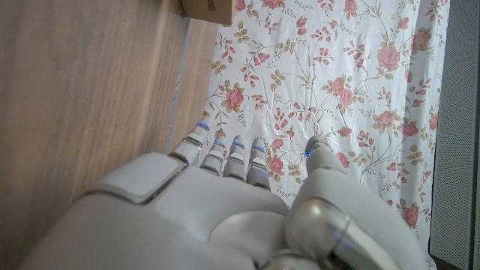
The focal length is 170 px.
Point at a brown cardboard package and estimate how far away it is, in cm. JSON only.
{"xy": [212, 10], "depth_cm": 21.6}
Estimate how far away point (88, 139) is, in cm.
10.6
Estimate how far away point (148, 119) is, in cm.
17.8
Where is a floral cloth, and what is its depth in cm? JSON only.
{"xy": [327, 64], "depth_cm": 57.9}
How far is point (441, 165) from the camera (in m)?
1.132
